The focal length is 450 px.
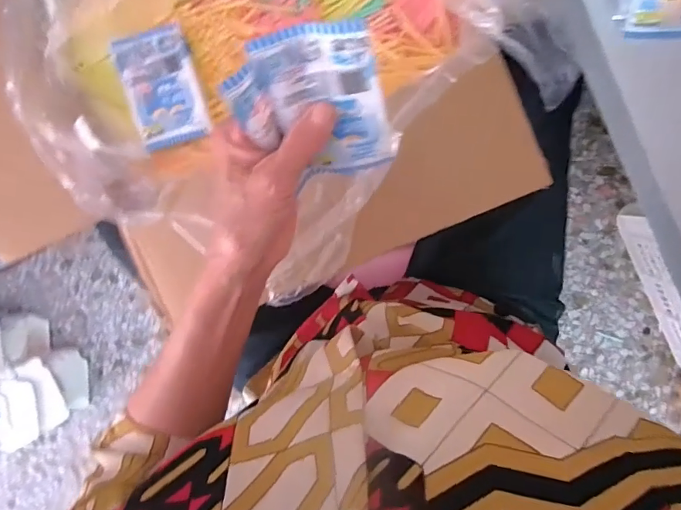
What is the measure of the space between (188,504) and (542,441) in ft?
0.629

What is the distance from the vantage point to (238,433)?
0.274 m

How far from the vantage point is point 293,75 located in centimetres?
25.3

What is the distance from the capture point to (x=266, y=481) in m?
0.244

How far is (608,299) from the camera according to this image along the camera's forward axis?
1.034 m

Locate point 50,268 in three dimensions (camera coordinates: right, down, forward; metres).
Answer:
(-0.754, 0.037, 1.197)

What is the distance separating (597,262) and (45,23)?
1086mm

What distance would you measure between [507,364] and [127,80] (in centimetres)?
42.2

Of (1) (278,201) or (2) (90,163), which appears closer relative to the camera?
(1) (278,201)

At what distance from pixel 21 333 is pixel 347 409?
123.8 cm

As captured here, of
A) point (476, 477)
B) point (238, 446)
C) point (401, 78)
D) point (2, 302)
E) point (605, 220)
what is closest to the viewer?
point (476, 477)

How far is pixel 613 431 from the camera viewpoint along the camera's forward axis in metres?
0.236

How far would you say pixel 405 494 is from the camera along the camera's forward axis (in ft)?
0.710

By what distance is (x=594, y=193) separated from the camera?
996 mm

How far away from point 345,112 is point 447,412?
0.182 metres

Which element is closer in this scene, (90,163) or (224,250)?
(224,250)

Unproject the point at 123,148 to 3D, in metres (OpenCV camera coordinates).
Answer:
(-0.210, -0.103, 0.444)

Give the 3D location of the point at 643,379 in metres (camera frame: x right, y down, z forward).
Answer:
(0.733, 0.301, 1.043)

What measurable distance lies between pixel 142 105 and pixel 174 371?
0.267m

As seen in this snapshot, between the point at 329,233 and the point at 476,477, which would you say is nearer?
the point at 476,477

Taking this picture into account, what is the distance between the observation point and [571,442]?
23.0 centimetres

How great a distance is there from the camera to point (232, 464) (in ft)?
0.842

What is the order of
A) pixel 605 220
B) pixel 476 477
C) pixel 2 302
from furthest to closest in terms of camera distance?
pixel 2 302 > pixel 605 220 > pixel 476 477
